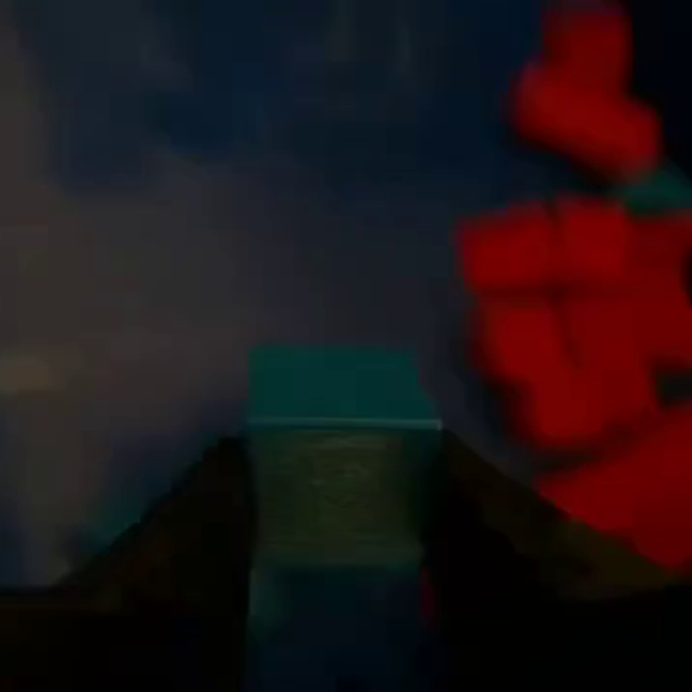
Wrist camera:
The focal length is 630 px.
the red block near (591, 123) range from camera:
28.1 centimetres
